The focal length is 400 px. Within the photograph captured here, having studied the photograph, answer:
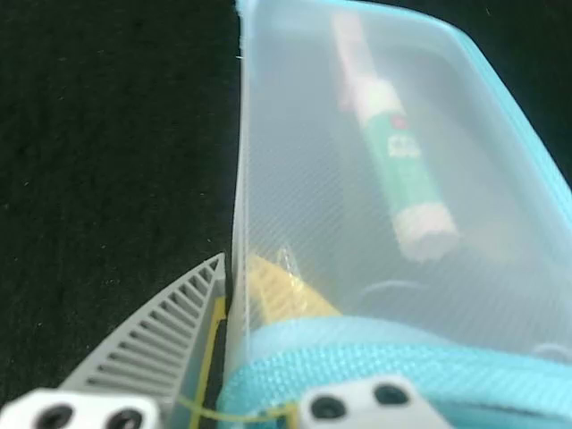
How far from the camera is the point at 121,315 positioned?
0.641 ft

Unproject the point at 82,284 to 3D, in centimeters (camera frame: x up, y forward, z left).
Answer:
(-3.5, 19.8, 9.9)

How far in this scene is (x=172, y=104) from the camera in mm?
218

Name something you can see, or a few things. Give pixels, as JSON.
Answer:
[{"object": "green-and-white glue stick", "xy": [397, 171]}]

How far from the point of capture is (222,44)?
8.96 inches

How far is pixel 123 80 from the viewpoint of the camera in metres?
0.22

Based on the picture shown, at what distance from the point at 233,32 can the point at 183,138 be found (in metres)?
0.07

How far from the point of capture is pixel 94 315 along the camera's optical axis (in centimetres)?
19.5

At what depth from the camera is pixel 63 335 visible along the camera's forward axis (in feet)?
0.63

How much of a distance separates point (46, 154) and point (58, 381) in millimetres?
112

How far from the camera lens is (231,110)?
220 millimetres

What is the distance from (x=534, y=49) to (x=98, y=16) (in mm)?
252

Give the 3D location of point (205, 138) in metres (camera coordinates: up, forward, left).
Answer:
(0.040, 0.216, 0.043)

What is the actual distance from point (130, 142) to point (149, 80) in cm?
3.6

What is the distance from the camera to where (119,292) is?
198mm
